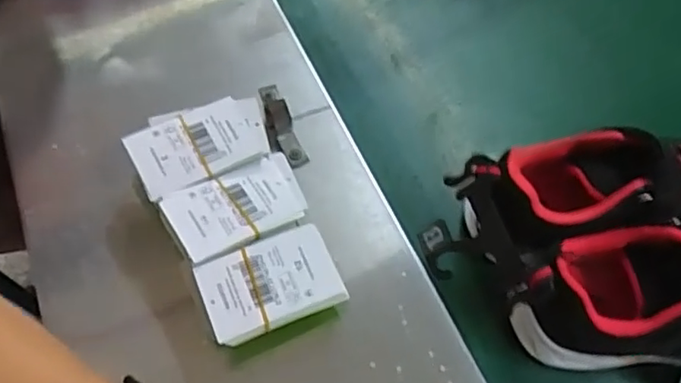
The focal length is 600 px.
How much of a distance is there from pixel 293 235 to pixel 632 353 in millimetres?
226

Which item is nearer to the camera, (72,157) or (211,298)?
(211,298)

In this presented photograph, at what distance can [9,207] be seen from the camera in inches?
22.29

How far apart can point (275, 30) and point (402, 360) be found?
42.1cm

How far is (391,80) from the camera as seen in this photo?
50.0 centimetres

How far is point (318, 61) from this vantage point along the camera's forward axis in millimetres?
520

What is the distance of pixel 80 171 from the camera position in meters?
0.43

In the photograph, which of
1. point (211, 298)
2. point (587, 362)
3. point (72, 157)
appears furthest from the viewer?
point (72, 157)

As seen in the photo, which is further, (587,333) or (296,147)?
(296,147)

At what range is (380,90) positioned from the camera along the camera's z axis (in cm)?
49.4

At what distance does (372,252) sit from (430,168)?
0.335 feet

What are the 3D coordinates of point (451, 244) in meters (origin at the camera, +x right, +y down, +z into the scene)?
(0.075, 0.035, 0.404)

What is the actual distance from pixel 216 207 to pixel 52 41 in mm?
320

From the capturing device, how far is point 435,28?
536 mm

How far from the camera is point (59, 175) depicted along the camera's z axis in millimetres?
435

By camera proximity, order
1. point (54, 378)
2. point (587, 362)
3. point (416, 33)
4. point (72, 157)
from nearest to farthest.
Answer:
point (54, 378)
point (587, 362)
point (72, 157)
point (416, 33)

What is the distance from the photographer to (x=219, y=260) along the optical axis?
366mm

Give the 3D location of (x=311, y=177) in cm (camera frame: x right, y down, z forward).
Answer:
(-2.1, -1.0, 44.1)

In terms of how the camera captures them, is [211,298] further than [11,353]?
Yes

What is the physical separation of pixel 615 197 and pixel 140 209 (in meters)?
0.32

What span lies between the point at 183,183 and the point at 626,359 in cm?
30.6

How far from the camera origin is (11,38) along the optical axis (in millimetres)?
557

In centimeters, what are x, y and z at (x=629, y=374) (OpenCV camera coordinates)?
(18.9, 11.9, 39.5)
